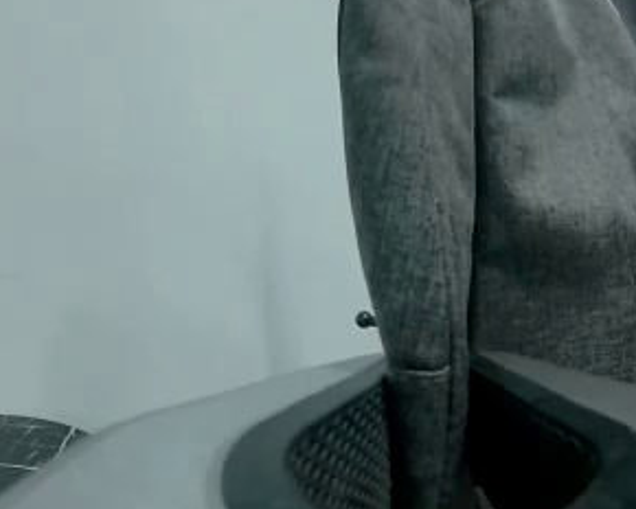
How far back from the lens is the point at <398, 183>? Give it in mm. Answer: 88
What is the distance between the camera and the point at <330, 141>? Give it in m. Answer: 1.187
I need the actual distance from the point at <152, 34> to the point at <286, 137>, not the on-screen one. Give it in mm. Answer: 522
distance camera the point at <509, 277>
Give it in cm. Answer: 10.5
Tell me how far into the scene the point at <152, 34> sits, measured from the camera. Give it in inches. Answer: 33.7
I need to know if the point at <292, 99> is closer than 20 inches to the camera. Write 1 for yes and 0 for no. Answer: 0
